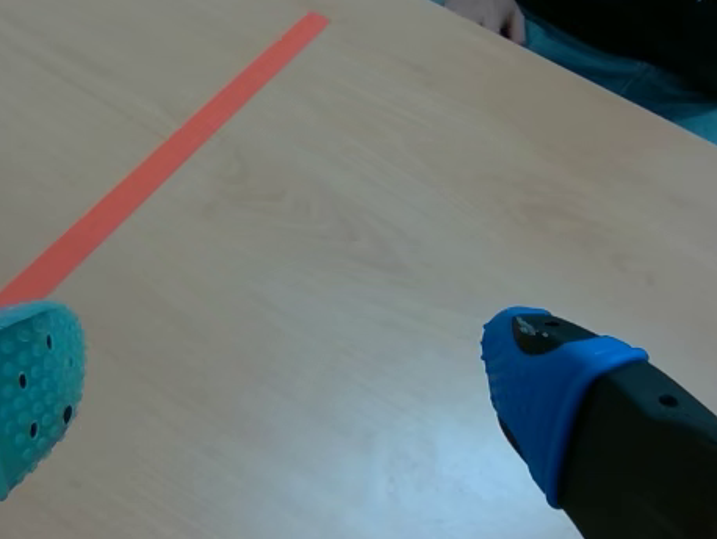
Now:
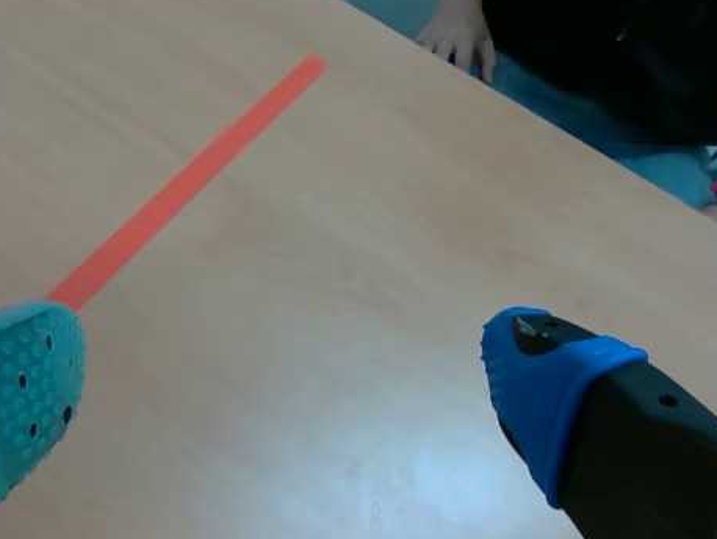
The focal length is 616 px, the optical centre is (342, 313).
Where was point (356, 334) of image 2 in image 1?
[366, 298]
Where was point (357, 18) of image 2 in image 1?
out of view
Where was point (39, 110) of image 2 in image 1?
[23, 78]
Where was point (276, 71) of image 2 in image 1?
[275, 28]
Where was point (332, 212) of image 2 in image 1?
[338, 171]
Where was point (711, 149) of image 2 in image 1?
out of view
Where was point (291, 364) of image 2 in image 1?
[296, 331]
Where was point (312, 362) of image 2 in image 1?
[318, 329]
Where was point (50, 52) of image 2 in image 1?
[35, 19]
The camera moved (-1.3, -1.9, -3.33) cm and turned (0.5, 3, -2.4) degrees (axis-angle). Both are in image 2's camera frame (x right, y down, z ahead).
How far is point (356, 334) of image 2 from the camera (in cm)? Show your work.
In image 1: (366, 298)
Lens distortion: small
With the camera's turn undone = (366, 298) rotated by (-0.5, -3, 2.4) degrees = (334, 304)
Parallax in y = 304 - 334 = -30 px
Pixels from centre = 304 - 313 = -9 px
Depth = (focal length × move down - pixels from centre × move ahead) / parallax = (616 × (-1.9) - (-9) × (-3.33)) / (-30) = (-1170.4 - 29.97) / (-30) = -1200.37 / (-30) = 40.0 cm
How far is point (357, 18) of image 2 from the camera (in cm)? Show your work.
In image 1: out of view, so can't triangulate
Depth by eye ≈ 57.7 cm
